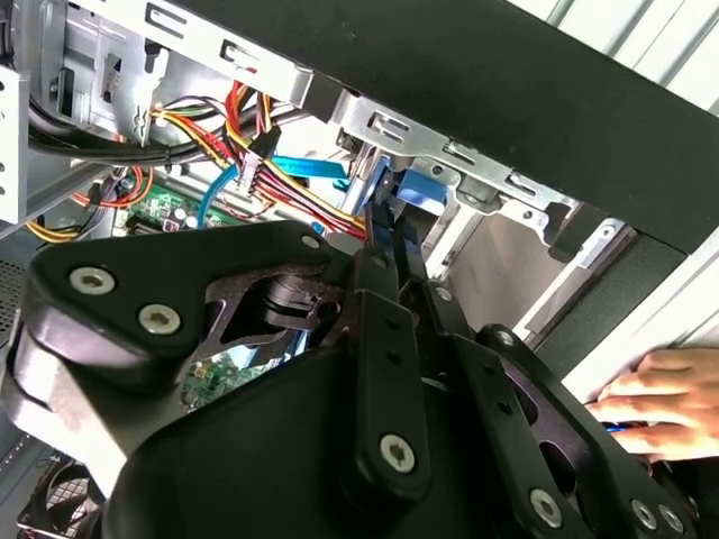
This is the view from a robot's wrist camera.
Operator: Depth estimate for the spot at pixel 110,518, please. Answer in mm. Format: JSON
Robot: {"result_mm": 52}
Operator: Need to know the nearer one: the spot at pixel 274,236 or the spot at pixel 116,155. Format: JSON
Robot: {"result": "spot at pixel 274,236"}
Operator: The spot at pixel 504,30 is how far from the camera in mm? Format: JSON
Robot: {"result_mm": 114}
